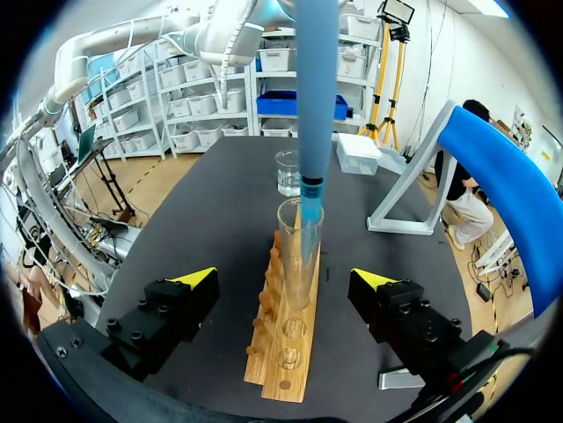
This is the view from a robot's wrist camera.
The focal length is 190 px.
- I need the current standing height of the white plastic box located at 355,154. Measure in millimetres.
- 65 mm.
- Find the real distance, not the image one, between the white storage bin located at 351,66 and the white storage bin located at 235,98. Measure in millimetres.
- 1136 mm.
